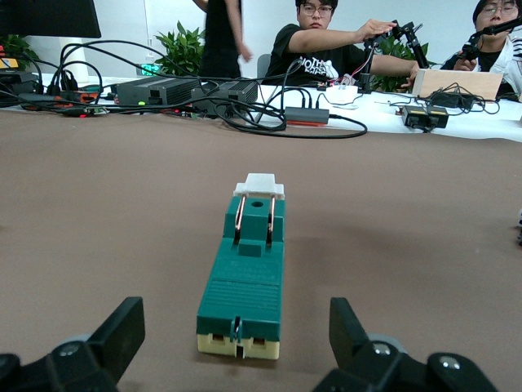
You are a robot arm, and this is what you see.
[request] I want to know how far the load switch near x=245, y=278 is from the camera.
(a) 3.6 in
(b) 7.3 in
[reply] (b) 7.3 in
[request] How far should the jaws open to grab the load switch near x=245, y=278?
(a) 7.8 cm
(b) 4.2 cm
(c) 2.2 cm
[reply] (b) 4.2 cm
